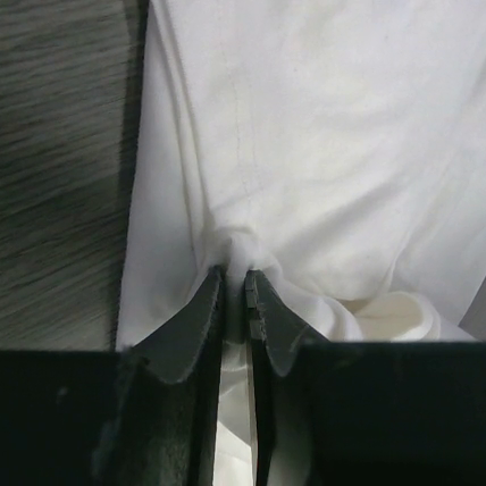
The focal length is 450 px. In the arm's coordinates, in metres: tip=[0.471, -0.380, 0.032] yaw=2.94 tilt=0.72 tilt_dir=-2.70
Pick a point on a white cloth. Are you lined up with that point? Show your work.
White cloth: at (348, 99)
Spot straight below the gripper: (229, 264)
Gap right in the picture ≈ 0.048 m
Gap up in the picture ≈ 0.051 m
Picture right, in the arm's axes = (cos(yaw), sin(yaw)) = (cos(2.94), sin(2.94)) = (-0.980, 0.200)
Picture up, in the arm's axes = (-sin(yaw), cos(yaw)) = (-0.200, -0.980)
Move = gap right * picture right + gap up * picture up = 0.048 * (-0.980, 0.200) + 0.051 * (-0.200, -0.980) = (-0.057, -0.040) m
Goal = tip + move = (0.471, -0.380) + (-0.057, -0.040) = (0.414, -0.420) m
Distance to move = sqrt((-0.057)^2 + (-0.040)^2) = 0.070 m
Lined up (within 0.02 m)? 0.070 >= 0.02, so no
